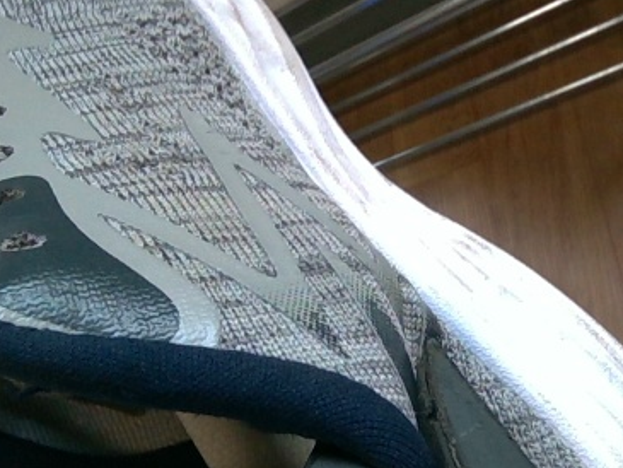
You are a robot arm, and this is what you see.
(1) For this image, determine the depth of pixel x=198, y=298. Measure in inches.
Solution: roughly 3.1 in
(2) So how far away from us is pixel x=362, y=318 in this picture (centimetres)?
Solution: roughly 8.5 cm
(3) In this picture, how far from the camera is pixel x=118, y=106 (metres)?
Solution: roughly 0.117 m
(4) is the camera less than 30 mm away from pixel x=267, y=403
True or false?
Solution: false
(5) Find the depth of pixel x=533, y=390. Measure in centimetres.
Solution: roughly 10.7 cm
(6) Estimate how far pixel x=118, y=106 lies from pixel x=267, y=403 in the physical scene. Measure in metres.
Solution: roughly 0.066 m
